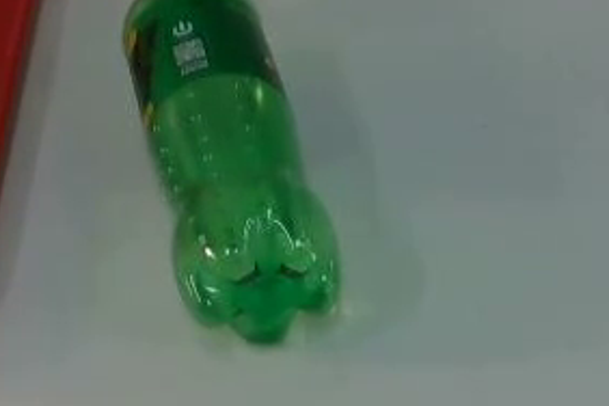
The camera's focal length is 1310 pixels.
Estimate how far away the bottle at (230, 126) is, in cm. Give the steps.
True span: about 5.6 cm
Edge pixels: (152, 146), (290, 111)
Apparent span = sqrt((290 - 152)^2 + (146 - 111)^2) = 142 px
Distance from the camera = focal length * true span / apparent span = 1310 * 5.6 / 142 = 51.7 cm
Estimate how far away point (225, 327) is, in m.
0.511
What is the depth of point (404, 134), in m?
0.582
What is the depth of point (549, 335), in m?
0.506
